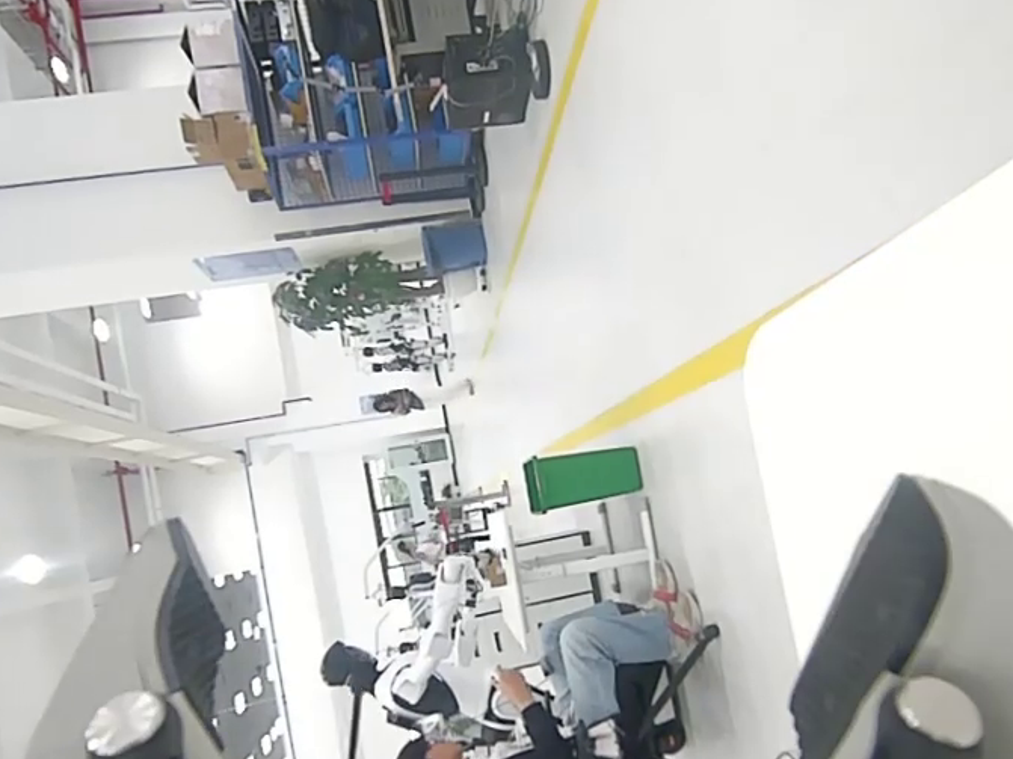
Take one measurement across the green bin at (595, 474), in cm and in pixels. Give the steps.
Physical size ≈ 48.8 cm
Opposite edges: (525, 487), (639, 469)
Size in pixels = √((639 - 525)² + (487 - 469)²) = 115 px
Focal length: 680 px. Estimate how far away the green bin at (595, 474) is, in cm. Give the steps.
Depth = focal length × physical size / size in pixels = 680 × 48.8 / 115 = 288.6 cm
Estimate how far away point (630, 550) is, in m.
3.074
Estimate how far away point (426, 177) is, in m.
4.778
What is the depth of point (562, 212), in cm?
337.6
